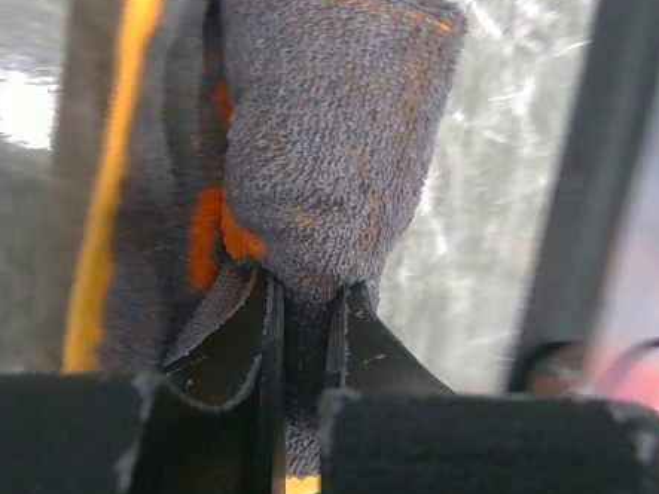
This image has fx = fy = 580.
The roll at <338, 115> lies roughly 49 mm from the fingertips.
